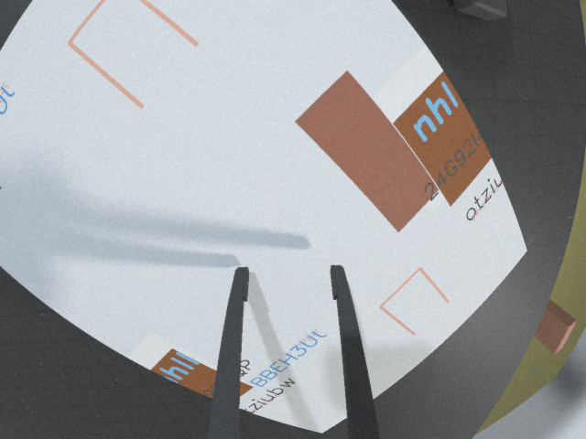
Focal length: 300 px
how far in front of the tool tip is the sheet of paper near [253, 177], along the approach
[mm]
20 mm
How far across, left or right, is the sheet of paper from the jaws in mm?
Left 13 mm
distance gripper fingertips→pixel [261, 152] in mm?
48 mm
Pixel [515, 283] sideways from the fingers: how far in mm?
Right 171 mm
